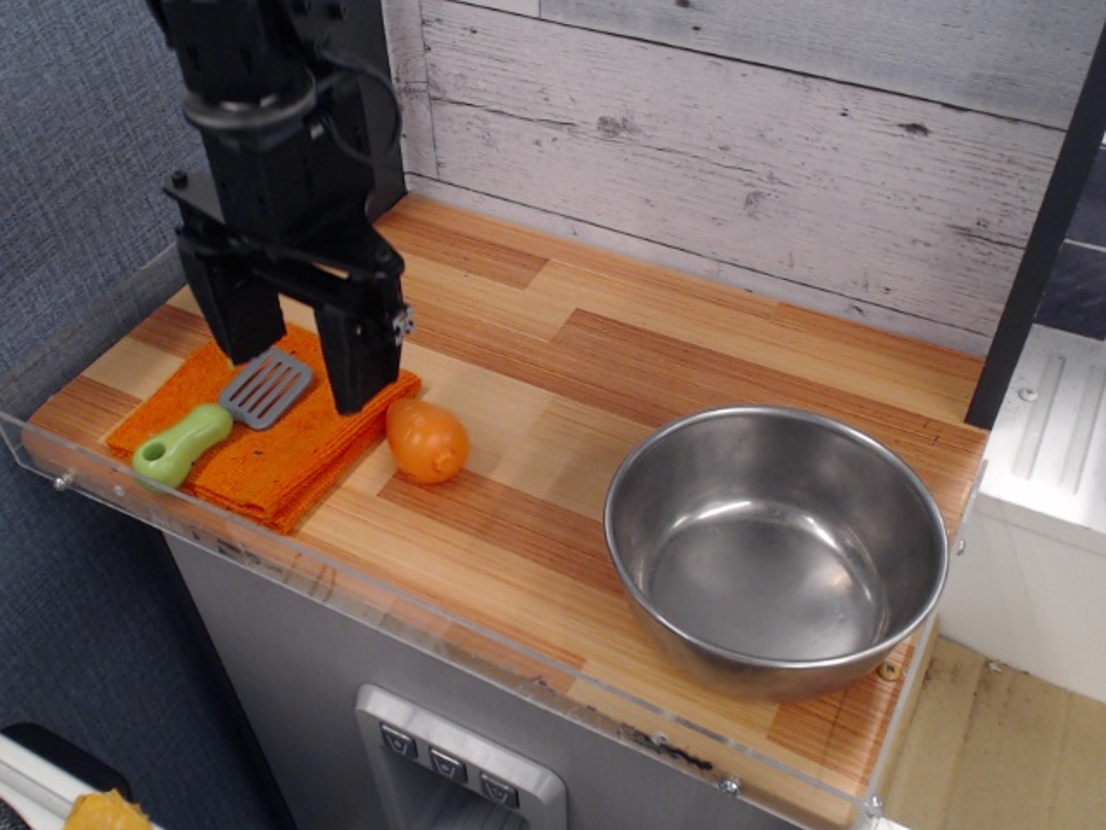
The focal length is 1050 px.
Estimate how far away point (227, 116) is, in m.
0.30
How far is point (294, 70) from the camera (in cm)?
31.7
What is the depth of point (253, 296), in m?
0.39
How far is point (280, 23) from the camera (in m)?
0.30
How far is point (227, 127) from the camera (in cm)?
30.5
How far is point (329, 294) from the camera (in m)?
0.35
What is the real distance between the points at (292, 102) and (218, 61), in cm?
2.3
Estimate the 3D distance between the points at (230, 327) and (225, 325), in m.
0.003
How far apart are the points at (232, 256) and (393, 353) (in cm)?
6.5
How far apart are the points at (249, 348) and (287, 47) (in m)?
0.13
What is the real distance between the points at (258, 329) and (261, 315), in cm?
0.5
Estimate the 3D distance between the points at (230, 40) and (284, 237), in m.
0.06
